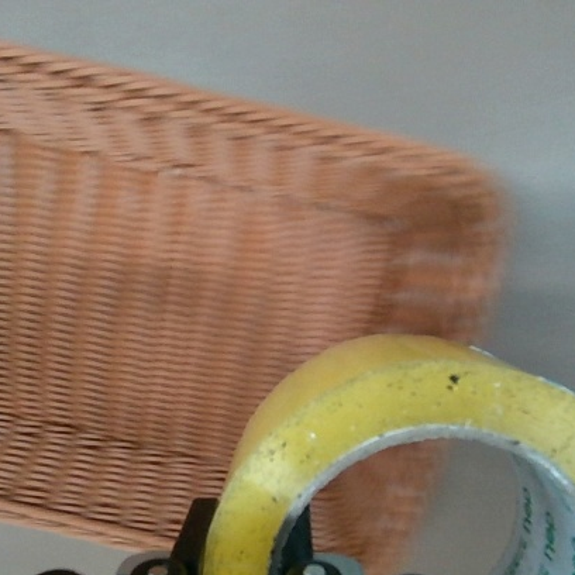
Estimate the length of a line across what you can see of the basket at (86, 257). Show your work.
Physical span ≈ 24.6 cm
Opposite edges: (71, 533), (176, 85)
Apparent span = √((176 - 71)² + (533 - 85)²) = 460 px
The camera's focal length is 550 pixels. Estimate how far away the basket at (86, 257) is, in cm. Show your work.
Distance = focal length · physical span / apparent span = 550 · 24.6 / 460 = 29.4 cm
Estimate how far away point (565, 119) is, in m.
0.300
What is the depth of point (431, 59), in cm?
29.4
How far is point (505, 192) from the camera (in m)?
0.312
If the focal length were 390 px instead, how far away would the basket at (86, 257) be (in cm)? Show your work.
Distance = focal length · physical span / apparent span = 390 · 24.6 / 460 = 20.9 cm
